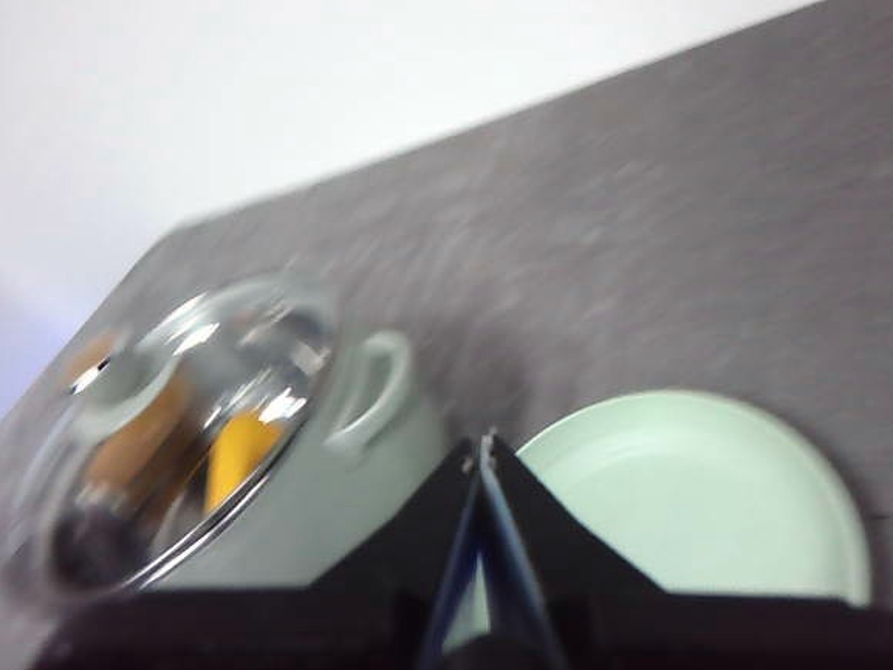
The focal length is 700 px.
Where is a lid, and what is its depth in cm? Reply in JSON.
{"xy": [181, 415], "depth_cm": 48.5}
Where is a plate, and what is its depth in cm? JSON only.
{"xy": [701, 488], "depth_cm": 36.2}
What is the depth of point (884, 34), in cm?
55.8
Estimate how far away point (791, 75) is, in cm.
58.5
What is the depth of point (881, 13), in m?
0.581
